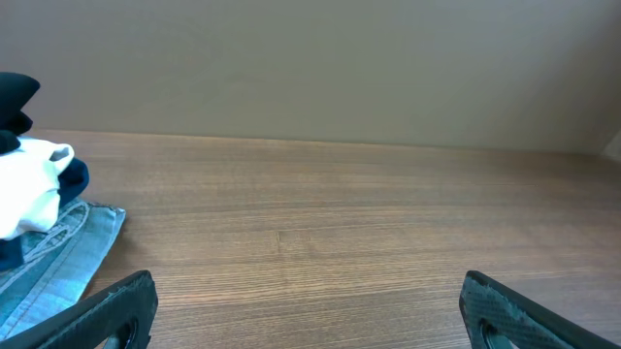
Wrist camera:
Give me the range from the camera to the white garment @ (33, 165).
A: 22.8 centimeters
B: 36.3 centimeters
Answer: A
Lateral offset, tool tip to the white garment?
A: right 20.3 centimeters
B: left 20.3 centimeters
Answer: B
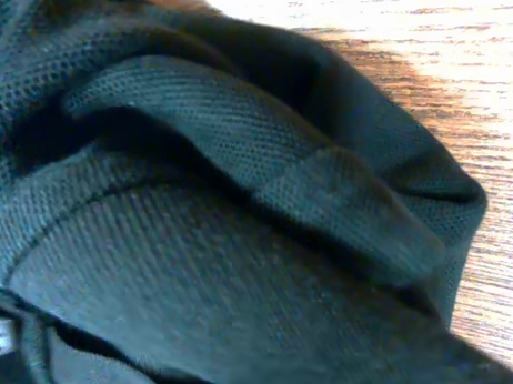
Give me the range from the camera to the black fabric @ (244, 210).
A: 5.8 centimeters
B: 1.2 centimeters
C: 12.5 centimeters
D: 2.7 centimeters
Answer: A
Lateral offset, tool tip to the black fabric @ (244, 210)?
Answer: Left 0.8 centimeters
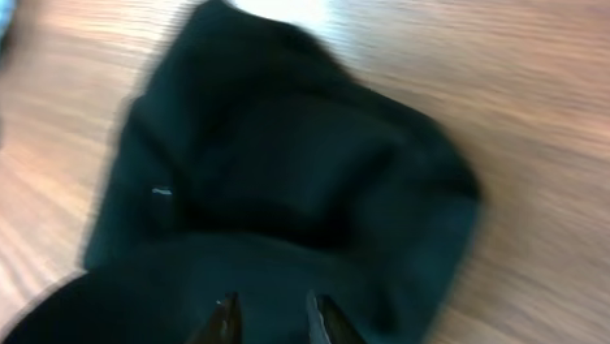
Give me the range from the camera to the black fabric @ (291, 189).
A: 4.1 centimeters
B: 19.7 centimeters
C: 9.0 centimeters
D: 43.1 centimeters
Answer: B
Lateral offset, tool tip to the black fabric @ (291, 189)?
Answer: Right 0.3 centimeters
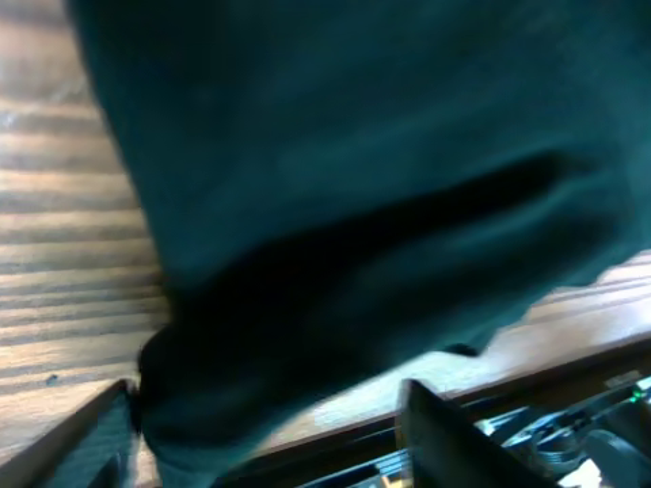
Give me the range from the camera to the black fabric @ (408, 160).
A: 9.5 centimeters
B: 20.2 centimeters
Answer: A
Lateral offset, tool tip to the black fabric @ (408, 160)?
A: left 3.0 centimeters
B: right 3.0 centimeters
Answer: B
